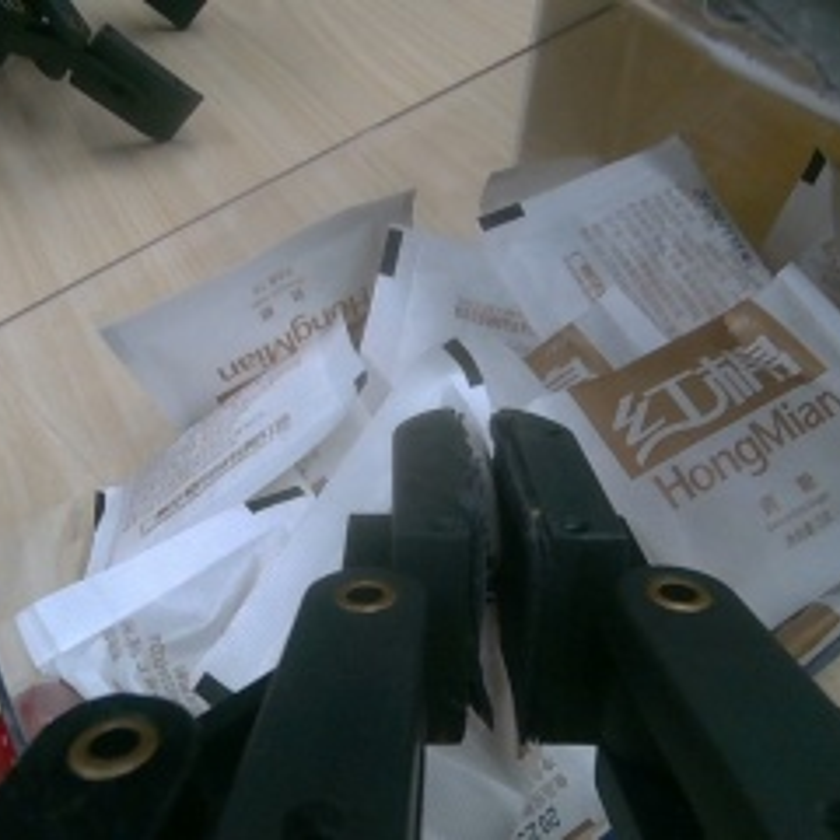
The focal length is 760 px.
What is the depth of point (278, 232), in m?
0.158
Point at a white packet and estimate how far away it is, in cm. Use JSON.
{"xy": [775, 456], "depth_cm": 12.4}
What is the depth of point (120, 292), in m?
0.157
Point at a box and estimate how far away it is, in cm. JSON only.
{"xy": [638, 71], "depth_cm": 17.0}
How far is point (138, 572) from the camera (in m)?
0.119
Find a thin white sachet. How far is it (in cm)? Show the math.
Position in the image: (631, 229)
Endpoints: (519, 301), (726, 214)
Apparent size = √((726 - 519)² + (301 - 214)²) = 225 px
Actual size ≈ 4.6 cm
Depth = focal length · actual size / apparent size = 760 · 4.6 / 225 = 15.5 cm
